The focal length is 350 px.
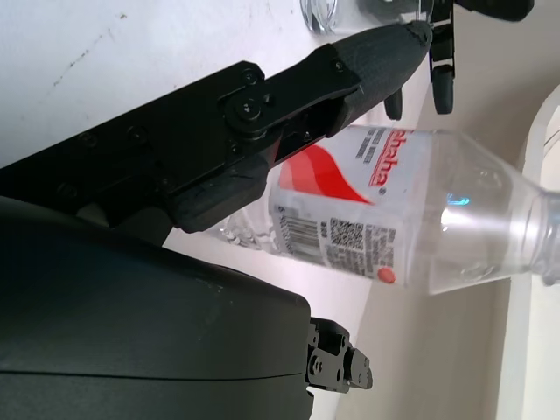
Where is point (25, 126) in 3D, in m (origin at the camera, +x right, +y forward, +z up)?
(-0.082, 0.106, 0.026)

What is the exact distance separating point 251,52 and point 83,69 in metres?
0.108

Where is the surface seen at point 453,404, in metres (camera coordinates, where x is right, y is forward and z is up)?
(0.303, 0.620, -0.353)

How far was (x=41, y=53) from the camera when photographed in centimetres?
10.6

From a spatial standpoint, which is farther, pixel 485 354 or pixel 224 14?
pixel 485 354

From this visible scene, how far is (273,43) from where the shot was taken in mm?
221

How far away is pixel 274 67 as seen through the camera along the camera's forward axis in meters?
0.230

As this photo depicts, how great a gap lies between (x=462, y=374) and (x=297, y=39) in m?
0.658

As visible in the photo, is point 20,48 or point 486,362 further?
point 486,362

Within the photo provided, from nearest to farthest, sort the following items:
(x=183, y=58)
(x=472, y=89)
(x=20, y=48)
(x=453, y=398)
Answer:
(x=20, y=48) → (x=183, y=58) → (x=453, y=398) → (x=472, y=89)

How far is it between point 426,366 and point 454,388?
58 millimetres

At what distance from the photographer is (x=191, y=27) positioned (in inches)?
6.18

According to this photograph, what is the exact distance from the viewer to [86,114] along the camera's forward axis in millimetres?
122

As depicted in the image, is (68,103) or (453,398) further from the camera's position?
(453,398)

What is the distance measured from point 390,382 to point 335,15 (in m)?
0.642

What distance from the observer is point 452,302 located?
67.7 cm

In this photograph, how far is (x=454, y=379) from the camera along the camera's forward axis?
0.634 metres

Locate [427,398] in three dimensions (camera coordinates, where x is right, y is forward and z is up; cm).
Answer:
(26.0, 63.3, -34.9)

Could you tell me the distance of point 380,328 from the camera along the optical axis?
685 millimetres

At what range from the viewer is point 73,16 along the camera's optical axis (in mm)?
112

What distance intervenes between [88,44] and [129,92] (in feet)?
0.072

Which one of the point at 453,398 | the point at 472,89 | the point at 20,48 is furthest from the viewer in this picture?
the point at 472,89
